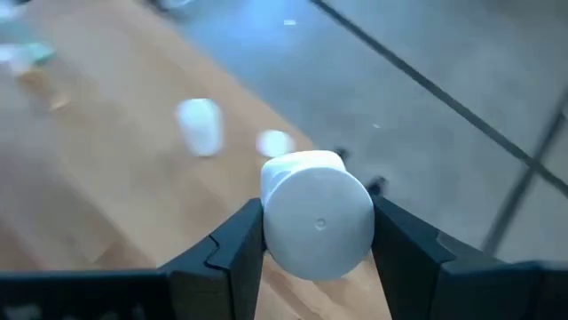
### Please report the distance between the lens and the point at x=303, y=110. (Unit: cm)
about 150.7 centimeters

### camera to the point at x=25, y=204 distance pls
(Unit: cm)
about 25.8 centimeters

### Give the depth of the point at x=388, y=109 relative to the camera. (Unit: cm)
about 160.9 centimeters

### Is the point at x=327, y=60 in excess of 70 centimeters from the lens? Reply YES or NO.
YES

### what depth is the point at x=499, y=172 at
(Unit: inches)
about 61.8 inches

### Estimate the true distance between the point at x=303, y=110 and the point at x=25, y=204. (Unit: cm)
about 132.2 centimeters

